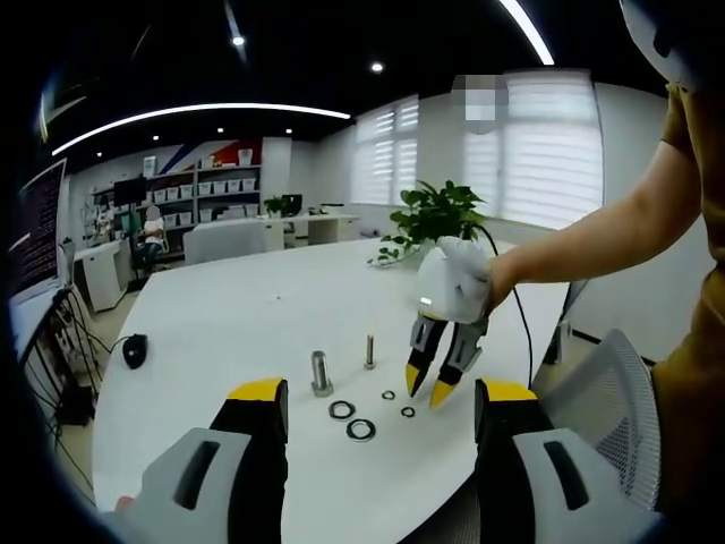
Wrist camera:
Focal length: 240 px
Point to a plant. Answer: (436, 217)
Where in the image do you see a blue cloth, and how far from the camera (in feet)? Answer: I can't tell, because I don't see any blue cloth.
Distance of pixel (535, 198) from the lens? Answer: 5.9 ft
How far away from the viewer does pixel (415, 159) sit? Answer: 9.4 ft
